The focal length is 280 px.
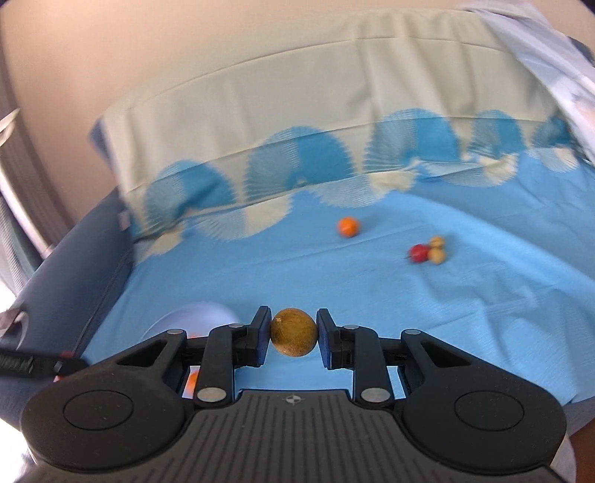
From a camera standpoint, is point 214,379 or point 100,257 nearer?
point 214,379

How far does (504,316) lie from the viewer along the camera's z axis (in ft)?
0.913

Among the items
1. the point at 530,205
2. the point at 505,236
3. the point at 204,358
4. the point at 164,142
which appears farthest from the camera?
the point at 164,142

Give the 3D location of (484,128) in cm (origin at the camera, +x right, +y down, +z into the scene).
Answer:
(50.5, -32.2, 56.5)

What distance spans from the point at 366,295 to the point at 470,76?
0.643 metres

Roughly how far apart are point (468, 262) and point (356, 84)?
1.507 ft

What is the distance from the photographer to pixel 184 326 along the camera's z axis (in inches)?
16.66

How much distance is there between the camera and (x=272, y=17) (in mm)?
550

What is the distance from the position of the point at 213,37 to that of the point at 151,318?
720 mm

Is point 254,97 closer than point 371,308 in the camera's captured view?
No

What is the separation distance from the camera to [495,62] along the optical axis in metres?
0.486

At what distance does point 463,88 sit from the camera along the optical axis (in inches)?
20.77

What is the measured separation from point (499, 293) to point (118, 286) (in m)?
0.762

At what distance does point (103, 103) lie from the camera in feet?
2.153

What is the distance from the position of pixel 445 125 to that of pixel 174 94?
2.158 feet

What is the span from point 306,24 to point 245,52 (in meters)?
0.159

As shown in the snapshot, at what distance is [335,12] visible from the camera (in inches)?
20.82

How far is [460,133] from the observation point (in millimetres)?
554

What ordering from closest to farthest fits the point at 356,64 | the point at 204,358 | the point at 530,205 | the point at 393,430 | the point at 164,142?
the point at 393,430 < the point at 204,358 < the point at 530,205 < the point at 356,64 < the point at 164,142

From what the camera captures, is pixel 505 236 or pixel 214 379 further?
pixel 505 236

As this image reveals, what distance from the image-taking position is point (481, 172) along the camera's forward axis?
0.533m

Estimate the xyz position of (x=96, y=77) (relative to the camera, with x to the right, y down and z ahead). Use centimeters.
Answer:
(-64.2, -55.7, 59.7)

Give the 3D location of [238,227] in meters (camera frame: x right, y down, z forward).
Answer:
(-0.129, -0.049, 0.628)
